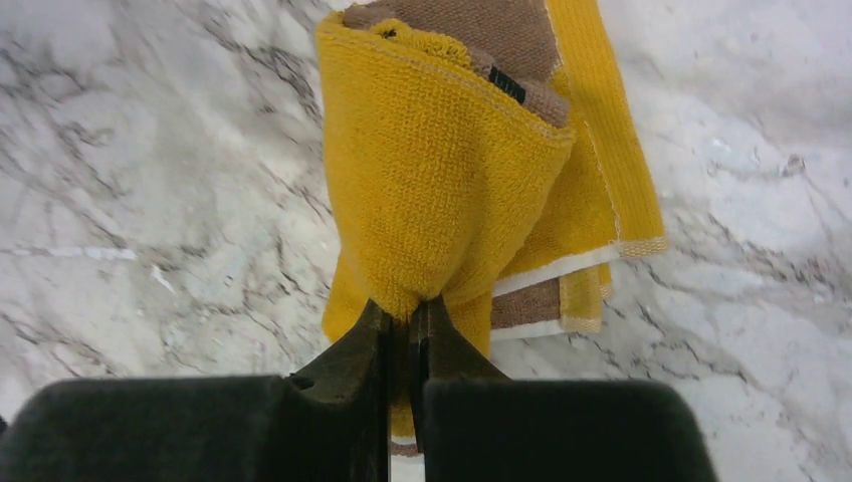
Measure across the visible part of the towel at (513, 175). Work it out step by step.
True size ≈ 10.4 cm
Edges: (326, 180), (648, 173)
Size in the image = √((648 − 326)² + (180 − 173)²) = 322 px
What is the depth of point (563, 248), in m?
0.151
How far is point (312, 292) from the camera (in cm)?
21.0
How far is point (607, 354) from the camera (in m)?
0.181
